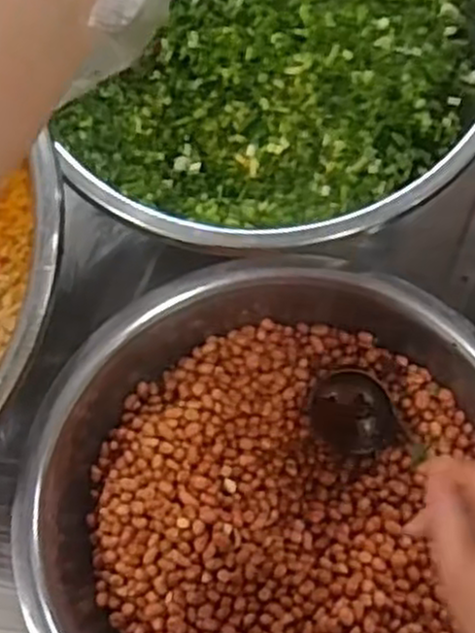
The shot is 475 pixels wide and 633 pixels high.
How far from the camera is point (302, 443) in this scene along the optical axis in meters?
0.594

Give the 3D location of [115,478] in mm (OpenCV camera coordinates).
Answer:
(-89, 119, 546)

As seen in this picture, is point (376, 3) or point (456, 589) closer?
point (456, 589)

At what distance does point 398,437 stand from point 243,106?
0.298 metres

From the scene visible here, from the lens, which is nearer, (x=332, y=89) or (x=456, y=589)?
(x=456, y=589)

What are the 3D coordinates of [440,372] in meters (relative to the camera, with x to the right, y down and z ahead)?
(0.152, 0.043, 0.565)

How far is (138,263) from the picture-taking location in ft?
2.153

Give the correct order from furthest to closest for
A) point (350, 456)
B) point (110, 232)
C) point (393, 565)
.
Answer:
point (110, 232)
point (350, 456)
point (393, 565)

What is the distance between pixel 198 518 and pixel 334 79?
34.8 cm

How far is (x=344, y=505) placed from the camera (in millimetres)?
547

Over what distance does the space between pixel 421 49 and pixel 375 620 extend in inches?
16.04

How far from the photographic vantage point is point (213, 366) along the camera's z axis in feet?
1.879

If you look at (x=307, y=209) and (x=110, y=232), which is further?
(x=110, y=232)

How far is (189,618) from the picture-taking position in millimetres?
498

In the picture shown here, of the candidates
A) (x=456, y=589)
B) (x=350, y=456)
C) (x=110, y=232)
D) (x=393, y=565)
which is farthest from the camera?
(x=110, y=232)

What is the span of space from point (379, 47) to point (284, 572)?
389 mm

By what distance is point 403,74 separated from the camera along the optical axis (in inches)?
22.70

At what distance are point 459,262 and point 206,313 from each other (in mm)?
225

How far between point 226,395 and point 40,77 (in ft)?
1.082

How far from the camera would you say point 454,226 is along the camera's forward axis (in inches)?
25.71

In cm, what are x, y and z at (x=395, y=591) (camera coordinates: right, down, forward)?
(10.8, 18.8, 49.8)

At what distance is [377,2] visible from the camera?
60.0 centimetres

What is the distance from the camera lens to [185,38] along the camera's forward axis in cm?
64.0
